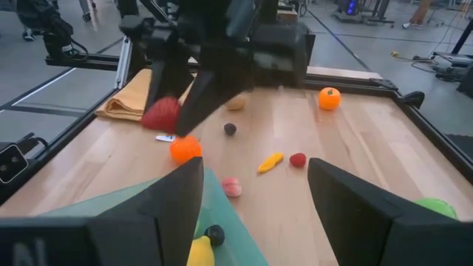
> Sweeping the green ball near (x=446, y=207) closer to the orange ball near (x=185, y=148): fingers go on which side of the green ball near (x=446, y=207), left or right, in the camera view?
Right
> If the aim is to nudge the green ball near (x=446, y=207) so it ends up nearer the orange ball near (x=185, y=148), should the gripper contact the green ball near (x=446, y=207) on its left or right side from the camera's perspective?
Right
